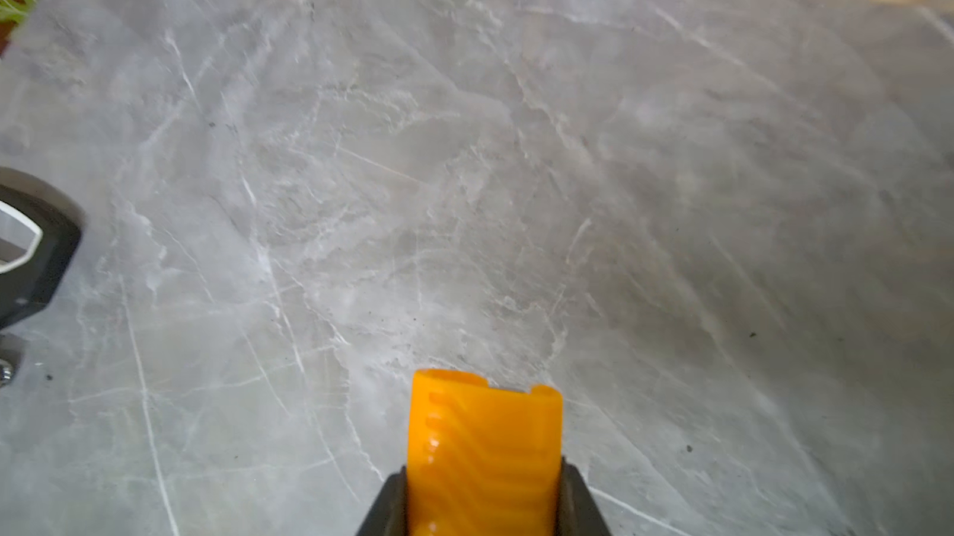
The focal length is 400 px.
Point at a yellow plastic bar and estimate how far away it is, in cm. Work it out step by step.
Position in the image: (484, 437)
Edges: (407, 495), (555, 503)
Size in the image = sqrt((555 - 407)**2 + (503 - 495)**2) = 148 px
Physical size ~ 3.0 cm
Depth = focal length * physical size / size in the image = 400 * 3.0 / 148 = 8.1 cm
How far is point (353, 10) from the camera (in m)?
0.284
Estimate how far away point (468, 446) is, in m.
0.082
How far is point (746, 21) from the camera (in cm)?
24.3
